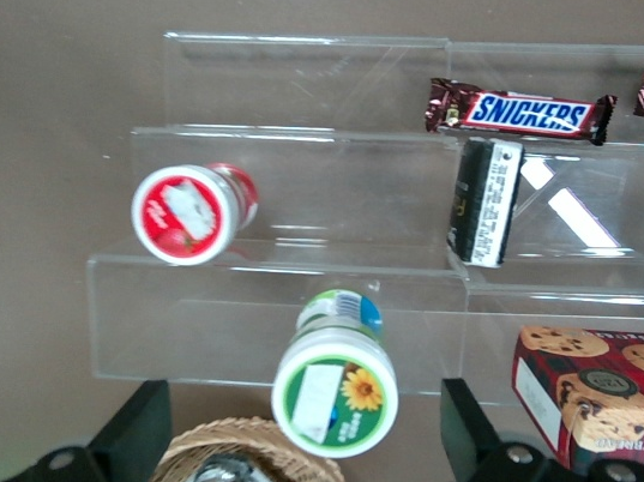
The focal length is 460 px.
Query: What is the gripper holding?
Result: Nothing, its jaws are open
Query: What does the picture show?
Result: A clear tiered display rack with snacks and small containers on it, seen from above a gripper's open jaws.
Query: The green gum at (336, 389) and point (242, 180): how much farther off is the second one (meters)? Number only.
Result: 0.114
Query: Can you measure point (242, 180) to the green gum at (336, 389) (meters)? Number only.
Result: 0.165
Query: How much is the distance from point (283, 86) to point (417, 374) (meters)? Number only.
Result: 0.262
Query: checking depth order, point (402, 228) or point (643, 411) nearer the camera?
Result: point (643, 411)
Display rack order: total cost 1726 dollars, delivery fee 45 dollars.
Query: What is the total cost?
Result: 1726 dollars
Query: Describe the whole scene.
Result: A clear plastic tiered rack holds a Snickers bar, a dark roll-shaped pack with a barcode, and white-lidded containers with red and green labels. A red box with cookies pictured on it is at the lower right, and a woven basket with something shiny inside is at the bottom. Two dark gripper fingers reach in from the bottom edge.
